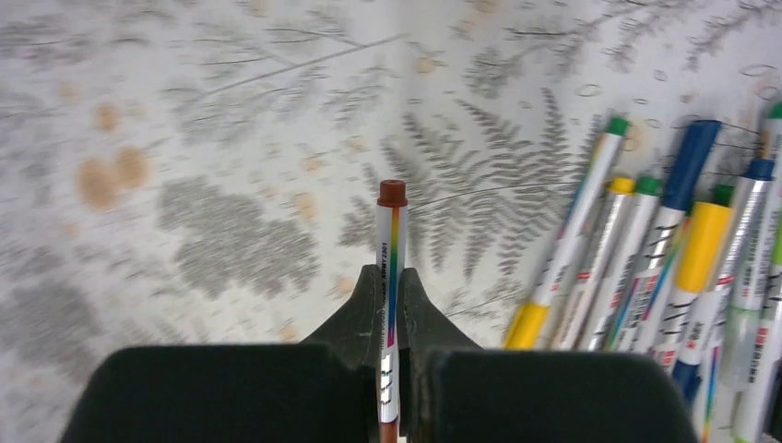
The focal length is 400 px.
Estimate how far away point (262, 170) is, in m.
0.254
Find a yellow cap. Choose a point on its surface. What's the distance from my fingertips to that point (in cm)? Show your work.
Where the fingertips would meet: pixel (392, 275), depth ≈ 14.9 cm
Yellow cap: pixel (709, 214), depth ≈ 17.0 cm
Ahead = object depth - fingertip depth = 17.0 - 14.9 = 2.1 cm
Right of the fingertips ≈ 13.6 cm
Down from the fingertips ≈ -2.3 cm
Straight-line distance = √(ahead² + right² + down²) = √(2.1² + 13.6² + (-2.3)²) = 14.0 cm
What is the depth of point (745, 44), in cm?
17.0
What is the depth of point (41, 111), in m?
0.298
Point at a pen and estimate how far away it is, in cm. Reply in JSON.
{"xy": [530, 316], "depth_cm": 21.6}
